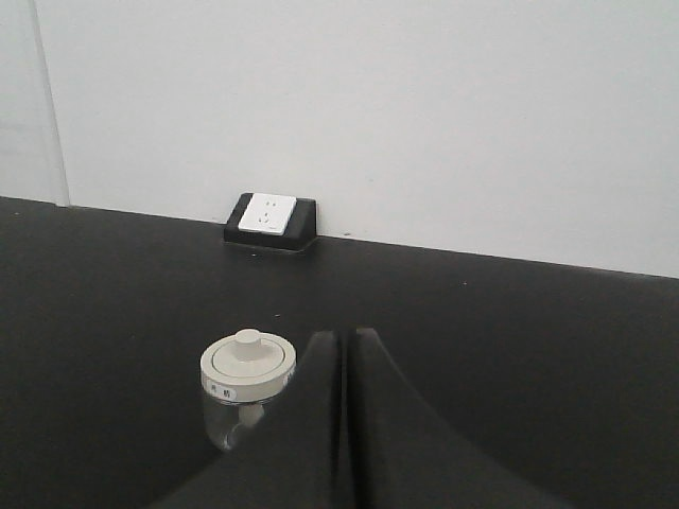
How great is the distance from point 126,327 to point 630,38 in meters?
0.769

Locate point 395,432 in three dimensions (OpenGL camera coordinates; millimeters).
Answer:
(8, -28, -77)

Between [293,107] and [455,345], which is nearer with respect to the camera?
[455,345]

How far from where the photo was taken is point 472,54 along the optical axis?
0.790 m

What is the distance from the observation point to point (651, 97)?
738 mm

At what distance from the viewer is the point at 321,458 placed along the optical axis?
2.74 inches

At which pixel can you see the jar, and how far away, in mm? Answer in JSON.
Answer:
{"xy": [245, 386], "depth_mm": 419}

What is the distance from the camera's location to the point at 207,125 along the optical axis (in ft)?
3.208

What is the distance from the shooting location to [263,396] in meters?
0.424

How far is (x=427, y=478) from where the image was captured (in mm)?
65

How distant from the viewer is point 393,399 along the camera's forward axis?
86mm

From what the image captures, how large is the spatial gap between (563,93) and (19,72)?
102.5cm

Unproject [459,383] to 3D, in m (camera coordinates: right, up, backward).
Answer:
(0.128, -0.155, -0.556)

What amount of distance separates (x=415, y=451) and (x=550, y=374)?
1.841 ft

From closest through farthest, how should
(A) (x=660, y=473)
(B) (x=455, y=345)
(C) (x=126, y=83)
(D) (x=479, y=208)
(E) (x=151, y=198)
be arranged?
(A) (x=660, y=473), (B) (x=455, y=345), (D) (x=479, y=208), (C) (x=126, y=83), (E) (x=151, y=198)

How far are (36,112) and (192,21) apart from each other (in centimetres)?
42.8

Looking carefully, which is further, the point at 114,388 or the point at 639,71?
the point at 639,71

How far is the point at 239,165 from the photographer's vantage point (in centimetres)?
98.6
